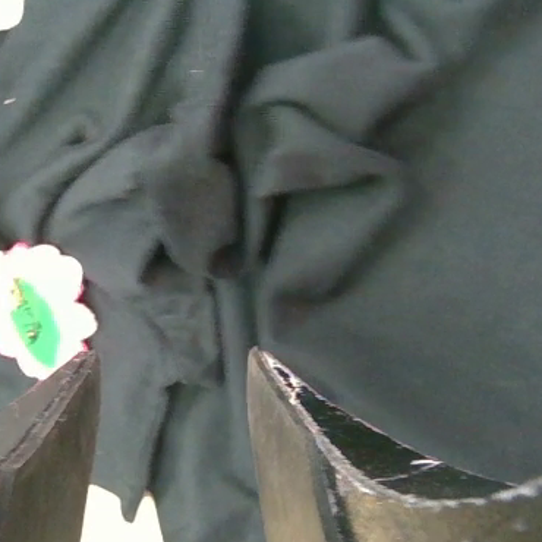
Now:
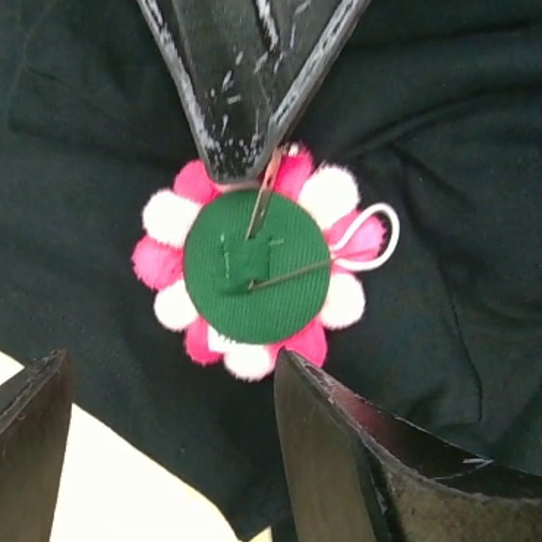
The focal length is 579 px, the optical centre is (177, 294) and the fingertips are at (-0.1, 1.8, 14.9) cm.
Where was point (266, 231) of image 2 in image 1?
[23, 300]
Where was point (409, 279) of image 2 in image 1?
[110, 303]
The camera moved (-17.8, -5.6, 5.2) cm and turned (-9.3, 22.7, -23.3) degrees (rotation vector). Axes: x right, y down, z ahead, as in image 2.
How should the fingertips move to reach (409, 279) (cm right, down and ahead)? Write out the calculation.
Same point in image 1: (110, 303)
Lens distortion: small
Without the rotation = (110, 303) rotated by (9.3, -22.7, 23.3) degrees = (-121, 121)
Shift in x = -121 - 409 = -530 px
Pixels from centre = -121 - 177 = -298 px
Depth = (focal length * move right - pixels from centre * move ahead) / shift = (579 * (-17.8) - (-298) * 5.2) / (-530) = (-10306.2 - (-1549.6)) / (-530) = -8756.6 / (-530) = 16.5 cm
Right of the camera = (x - centre x) * depth / focal length = (409 - 177) * 16.5 / 579 = 6.6 cm
Down from the camera = (y - centre y) * depth / focal length = (279 - 294) * 16.5 / 579 = -0.4 cm
Offset = (right, down, depth) - fingertips = (6.6, -0.4, 16.5) - (-0.1, 1.8, 14.9) = (6.7, -2.2, 1.6) cm
Between the fingers? no
